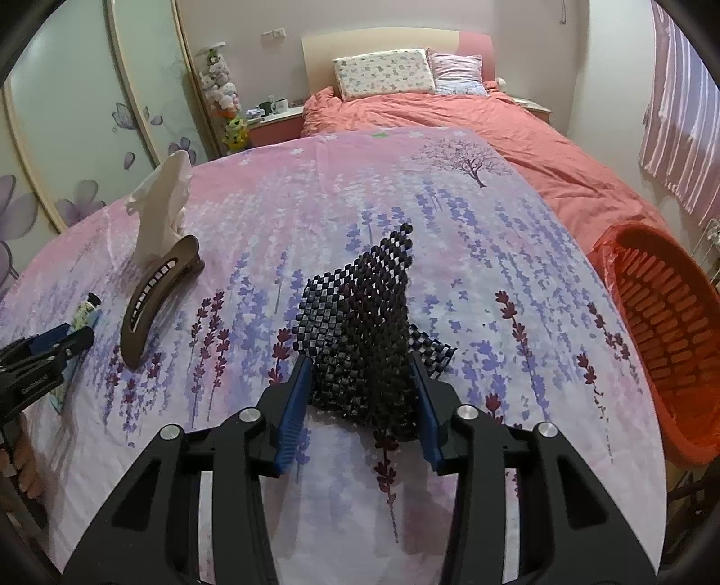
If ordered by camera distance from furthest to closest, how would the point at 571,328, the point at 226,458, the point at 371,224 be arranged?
the point at 371,224, the point at 571,328, the point at 226,458

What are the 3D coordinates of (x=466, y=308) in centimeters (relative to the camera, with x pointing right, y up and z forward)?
(5.8, -0.9, 14.5)

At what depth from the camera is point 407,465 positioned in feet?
0.322

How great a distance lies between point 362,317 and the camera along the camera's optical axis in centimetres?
11.5

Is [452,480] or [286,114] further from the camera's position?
[286,114]

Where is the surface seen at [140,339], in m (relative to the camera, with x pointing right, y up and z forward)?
(-0.142, -0.030, 0.135)

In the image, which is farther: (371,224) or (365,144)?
(365,144)

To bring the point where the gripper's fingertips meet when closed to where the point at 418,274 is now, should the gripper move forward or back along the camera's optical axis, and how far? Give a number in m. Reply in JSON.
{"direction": "forward", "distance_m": 0.034}

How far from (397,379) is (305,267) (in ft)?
0.347

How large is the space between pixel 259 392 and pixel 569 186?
40.82 inches

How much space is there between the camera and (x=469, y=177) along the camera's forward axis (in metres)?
0.236

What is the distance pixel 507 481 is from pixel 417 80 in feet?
6.835

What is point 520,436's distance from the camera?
64mm

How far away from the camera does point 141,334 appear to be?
13.6 centimetres

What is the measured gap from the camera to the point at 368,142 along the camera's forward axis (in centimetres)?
30.8

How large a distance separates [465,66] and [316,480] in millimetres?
2357

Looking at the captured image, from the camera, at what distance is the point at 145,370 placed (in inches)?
5.32

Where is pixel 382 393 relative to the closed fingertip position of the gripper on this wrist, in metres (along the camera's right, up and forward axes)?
(0.007, -0.001, -0.033)

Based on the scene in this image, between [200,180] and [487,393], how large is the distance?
39.9 cm

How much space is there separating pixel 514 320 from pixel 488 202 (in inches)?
4.62

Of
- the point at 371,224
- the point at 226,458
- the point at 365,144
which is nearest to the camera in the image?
the point at 226,458

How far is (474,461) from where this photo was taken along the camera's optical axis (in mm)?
54

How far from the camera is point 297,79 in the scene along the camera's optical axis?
1.575 m

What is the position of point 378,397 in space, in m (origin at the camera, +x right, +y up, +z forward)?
(0.006, -0.039, 0.097)

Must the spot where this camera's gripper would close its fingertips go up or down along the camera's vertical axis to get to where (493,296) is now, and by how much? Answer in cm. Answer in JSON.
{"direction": "up", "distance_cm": 3.4}

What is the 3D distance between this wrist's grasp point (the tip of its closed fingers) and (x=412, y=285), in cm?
5.8

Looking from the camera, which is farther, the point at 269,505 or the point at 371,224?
the point at 371,224
